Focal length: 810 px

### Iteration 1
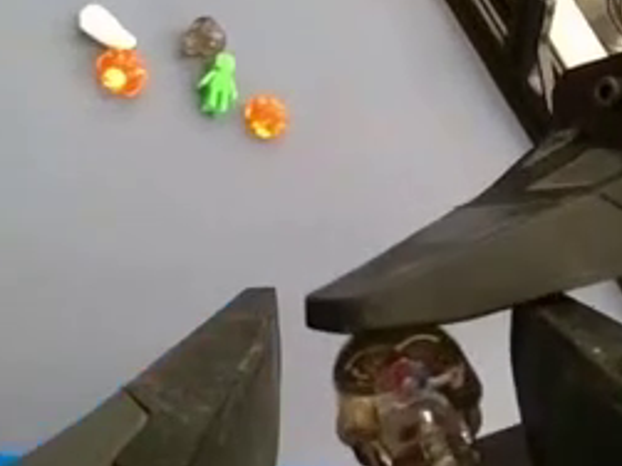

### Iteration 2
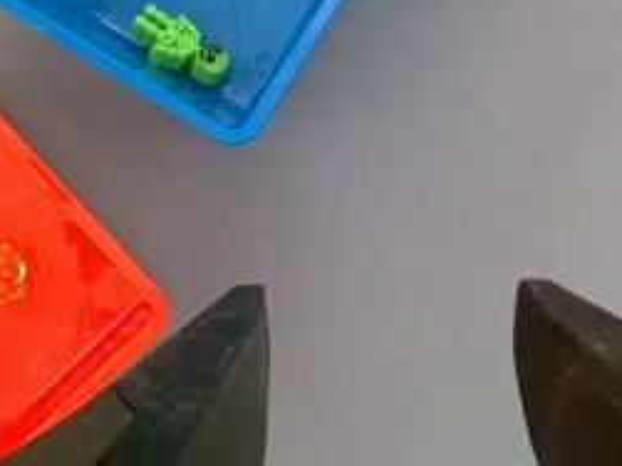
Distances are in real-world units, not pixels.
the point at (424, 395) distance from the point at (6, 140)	6.3 in
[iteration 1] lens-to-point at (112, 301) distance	13.7 in
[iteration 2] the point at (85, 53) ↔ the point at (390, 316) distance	5.3 in
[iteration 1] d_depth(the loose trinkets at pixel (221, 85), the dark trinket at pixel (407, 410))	12.5 in
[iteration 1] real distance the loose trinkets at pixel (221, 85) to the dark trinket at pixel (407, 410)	13.2 in
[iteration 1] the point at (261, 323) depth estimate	3.6 in
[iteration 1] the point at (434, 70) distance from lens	22.1 in
